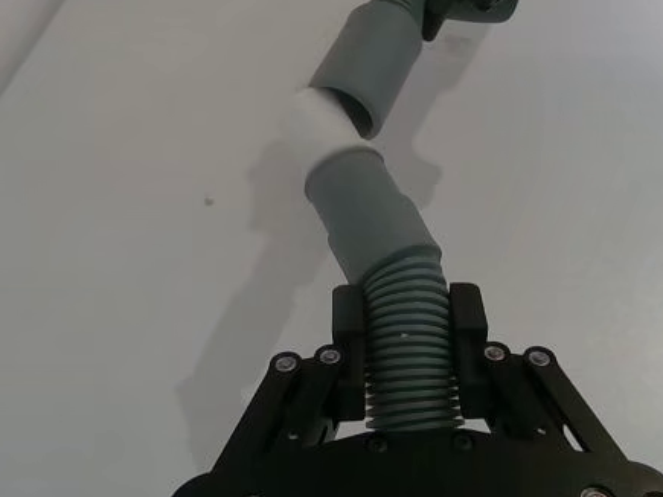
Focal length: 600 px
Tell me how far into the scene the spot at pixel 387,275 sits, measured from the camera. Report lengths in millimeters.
161 millimeters
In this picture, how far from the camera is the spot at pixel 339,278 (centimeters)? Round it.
29 centimeters
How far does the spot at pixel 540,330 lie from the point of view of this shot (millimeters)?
266 millimeters
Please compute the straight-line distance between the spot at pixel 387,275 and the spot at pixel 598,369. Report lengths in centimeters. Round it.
15 centimeters
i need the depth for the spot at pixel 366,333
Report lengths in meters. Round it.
0.16 meters
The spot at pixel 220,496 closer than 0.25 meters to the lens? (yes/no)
Yes
